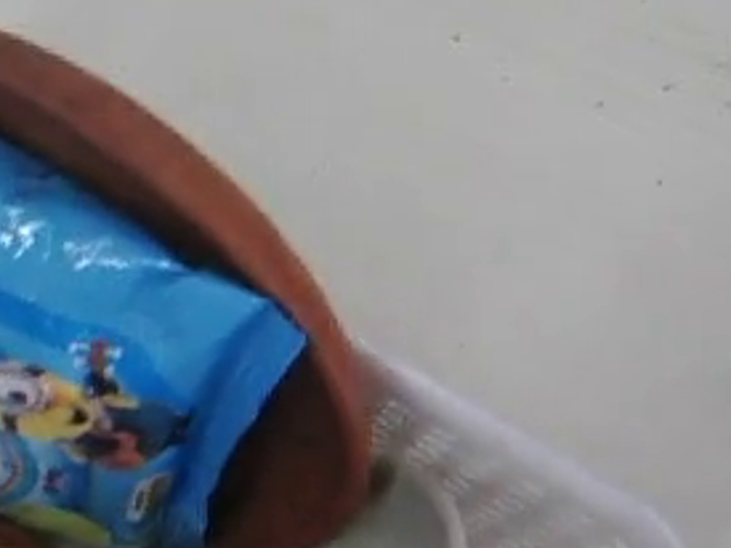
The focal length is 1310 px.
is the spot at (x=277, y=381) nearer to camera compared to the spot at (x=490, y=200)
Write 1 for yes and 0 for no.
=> 1
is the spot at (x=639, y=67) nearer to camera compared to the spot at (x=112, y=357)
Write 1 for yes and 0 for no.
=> 0
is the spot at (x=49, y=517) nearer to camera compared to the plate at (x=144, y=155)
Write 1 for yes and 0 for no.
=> 0
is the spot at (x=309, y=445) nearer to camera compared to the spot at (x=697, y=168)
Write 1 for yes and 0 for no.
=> 1
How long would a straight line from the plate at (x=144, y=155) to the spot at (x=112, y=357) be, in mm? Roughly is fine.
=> 39 mm
